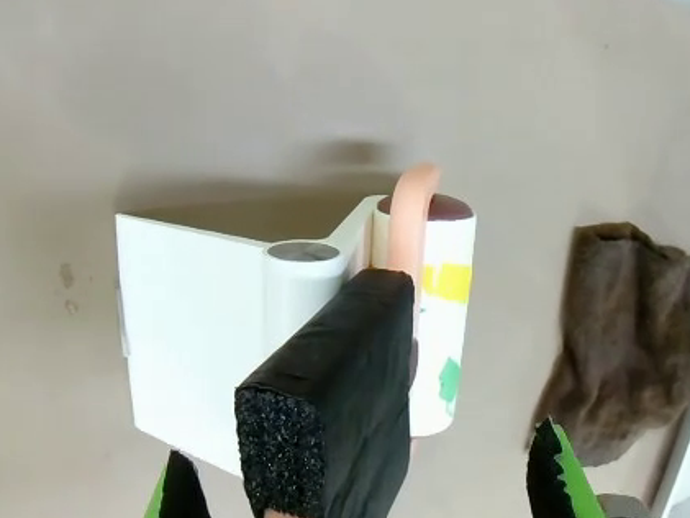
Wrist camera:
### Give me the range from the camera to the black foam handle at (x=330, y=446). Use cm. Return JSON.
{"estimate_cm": 11.7}

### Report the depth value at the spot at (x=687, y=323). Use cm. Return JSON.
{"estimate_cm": 37.2}

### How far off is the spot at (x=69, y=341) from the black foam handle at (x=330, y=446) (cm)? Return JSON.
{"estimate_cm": 16.9}

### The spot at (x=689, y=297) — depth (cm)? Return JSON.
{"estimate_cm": 37.2}

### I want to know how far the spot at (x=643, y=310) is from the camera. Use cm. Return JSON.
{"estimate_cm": 36.9}

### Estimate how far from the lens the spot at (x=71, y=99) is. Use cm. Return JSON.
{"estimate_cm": 21.3}

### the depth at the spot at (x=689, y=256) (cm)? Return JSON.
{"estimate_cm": 37.5}

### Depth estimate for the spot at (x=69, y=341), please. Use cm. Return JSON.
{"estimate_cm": 23.9}

